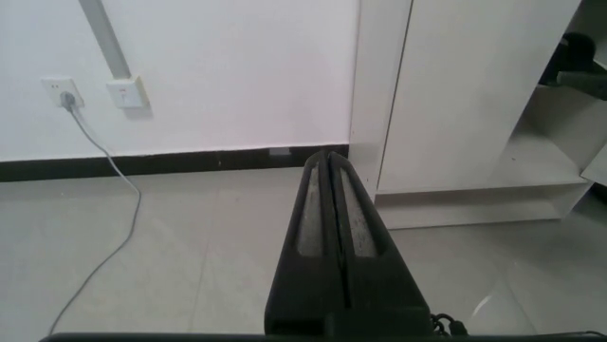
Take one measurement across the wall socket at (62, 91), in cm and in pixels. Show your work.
Actual size ≈ 6.4 cm
Opposite edges: (50, 98), (75, 85)
Size in pixels = √((75 − 50)² + (98 − 85)²) = 28 px
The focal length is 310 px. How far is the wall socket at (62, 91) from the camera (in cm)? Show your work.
Distance from the camera = focal length × actual size ÷ size in pixels = 310 × 6.4 ÷ 28 = 70.9 cm
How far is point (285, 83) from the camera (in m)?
0.701
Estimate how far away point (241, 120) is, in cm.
74.9
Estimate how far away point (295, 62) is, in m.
0.673
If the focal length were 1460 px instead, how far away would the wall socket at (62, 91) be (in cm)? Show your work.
Distance from the camera = focal length × actual size ÷ size in pixels = 1460 × 6.4 ÷ 28 = 333.7 cm
